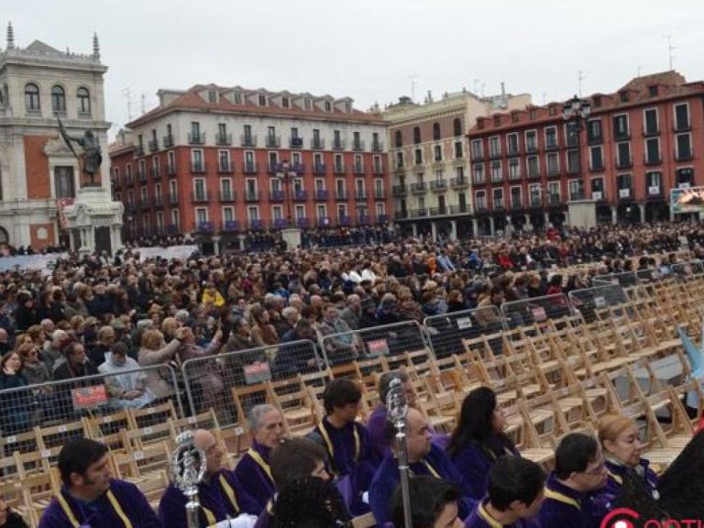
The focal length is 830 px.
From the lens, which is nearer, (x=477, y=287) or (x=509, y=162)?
(x=477, y=287)

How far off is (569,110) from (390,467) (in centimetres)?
2088

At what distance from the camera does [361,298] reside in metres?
13.3

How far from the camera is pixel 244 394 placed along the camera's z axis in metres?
8.39

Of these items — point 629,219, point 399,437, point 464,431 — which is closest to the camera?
point 399,437

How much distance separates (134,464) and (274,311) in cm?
498

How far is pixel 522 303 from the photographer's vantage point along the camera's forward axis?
12063 mm

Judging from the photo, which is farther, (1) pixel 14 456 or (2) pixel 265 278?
(2) pixel 265 278

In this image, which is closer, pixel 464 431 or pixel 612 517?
pixel 612 517

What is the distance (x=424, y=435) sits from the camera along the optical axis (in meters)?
4.91

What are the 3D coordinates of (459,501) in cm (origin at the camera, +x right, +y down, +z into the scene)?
(58, 129, 446)

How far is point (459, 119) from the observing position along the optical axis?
70.2 m

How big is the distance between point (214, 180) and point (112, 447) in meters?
55.6

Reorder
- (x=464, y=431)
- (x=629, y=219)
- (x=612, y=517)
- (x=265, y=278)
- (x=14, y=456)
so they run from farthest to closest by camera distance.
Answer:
1. (x=629, y=219)
2. (x=265, y=278)
3. (x=14, y=456)
4. (x=464, y=431)
5. (x=612, y=517)

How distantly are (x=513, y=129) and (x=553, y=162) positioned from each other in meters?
4.29

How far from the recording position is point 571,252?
2789 cm

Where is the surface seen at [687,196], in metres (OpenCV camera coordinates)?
(19.29, -3.88, 47.16)

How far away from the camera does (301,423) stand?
821cm

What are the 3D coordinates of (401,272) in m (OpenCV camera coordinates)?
(1.30, 0.23, 21.41)

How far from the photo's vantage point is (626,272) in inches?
647

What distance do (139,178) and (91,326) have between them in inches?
2277

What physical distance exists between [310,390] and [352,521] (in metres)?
3.81

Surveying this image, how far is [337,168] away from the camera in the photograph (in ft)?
229
